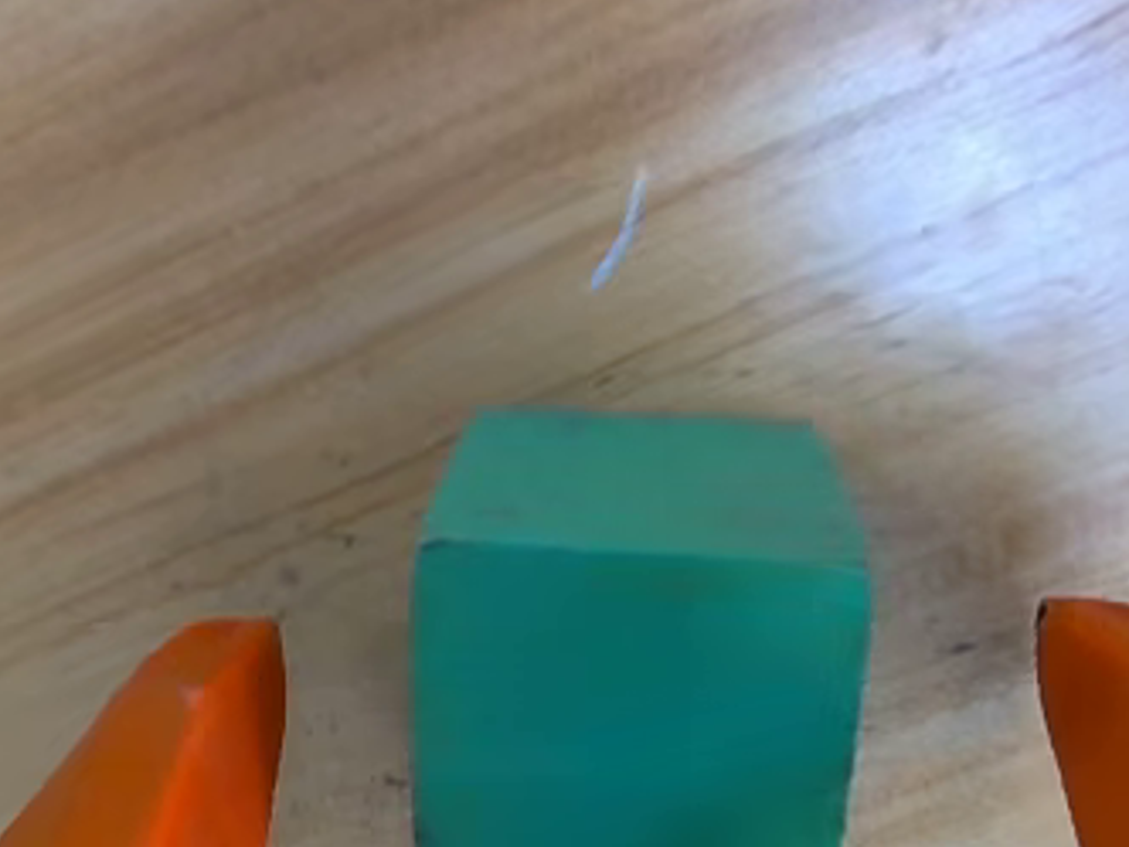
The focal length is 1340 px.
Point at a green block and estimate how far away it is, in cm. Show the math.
Position in the image: (634, 668)
Opposite edges: (409, 656), (864, 686)
Size in the image = √((864 − 409)² + (686 − 656)²) = 456 px
Physical size ≈ 4.0 cm
Distance = focal length × physical size / size in the image = 1340 × 4.0 / 456 = 11.8 cm
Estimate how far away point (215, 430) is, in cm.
15.5
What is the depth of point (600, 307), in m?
0.147
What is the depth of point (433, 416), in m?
0.153
